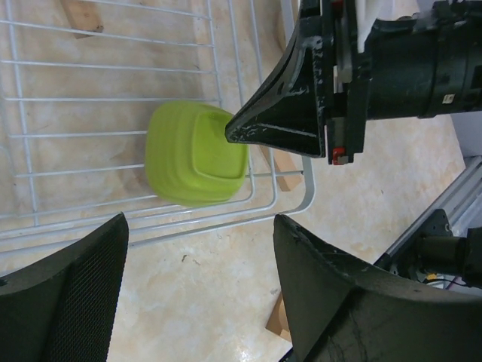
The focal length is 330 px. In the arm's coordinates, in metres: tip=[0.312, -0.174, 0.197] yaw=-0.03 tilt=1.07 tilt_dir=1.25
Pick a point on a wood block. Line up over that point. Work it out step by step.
Wood block: pixel (283, 161)
Spot straight below the gripper: (111, 223)
Error right in the image ≈ 0.204 m
Error up in the image ≈ 0.075 m
Image right, in the arm's axes = (cos(yaw), sin(yaw)) = (cos(-0.03), sin(-0.03)) = (1.000, -0.030)
Image up, in the arm's axes = (-sin(yaw), cos(yaw)) = (0.030, 1.000)
Move = error right × image right + error up × image up = 0.204 × (1.000, -0.030) + 0.075 × (0.030, 1.000) = (0.206, 0.069) m
Goal = tip + move = (0.312, -0.174) + (0.206, 0.069) = (0.518, -0.105) m
Distance to move = √(0.206² + 0.069²) = 0.217 m
Lined up before moving (within 0.02 m)? 0.217 ≥ 0.02, so no
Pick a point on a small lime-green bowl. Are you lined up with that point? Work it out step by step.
Small lime-green bowl: pixel (194, 164)
Spot straight below the gripper: (111, 223)
Error right in the image ≈ 0.050 m
Error up in the image ≈ 0.049 m
Image right, in the arm's axes = (cos(yaw), sin(yaw)) = (cos(-0.03), sin(-0.03)) = (1.000, -0.030)
Image up, in the arm's axes = (-sin(yaw), cos(yaw)) = (0.030, 1.000)
Move = error right × image right + error up × image up = 0.050 × (1.000, -0.030) + 0.049 × (0.030, 1.000) = (0.051, 0.048) m
Goal = tip + move = (0.312, -0.174) + (0.051, 0.048) = (0.363, -0.126) m
Distance to move = √(0.051² + 0.048²) = 0.070 m
Lined up (within 0.02 m)? 0.070 ≥ 0.02, so no
